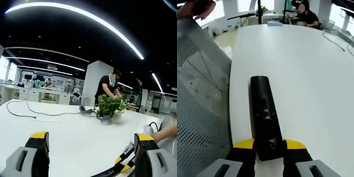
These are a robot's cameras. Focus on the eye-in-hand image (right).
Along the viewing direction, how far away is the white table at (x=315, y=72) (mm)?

213 millimetres

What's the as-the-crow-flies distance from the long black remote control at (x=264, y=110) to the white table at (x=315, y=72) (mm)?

179 millimetres

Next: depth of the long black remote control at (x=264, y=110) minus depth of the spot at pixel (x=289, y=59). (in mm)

-122 millimetres

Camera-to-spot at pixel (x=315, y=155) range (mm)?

94 millimetres

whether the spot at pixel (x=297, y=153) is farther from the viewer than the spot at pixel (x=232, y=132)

no

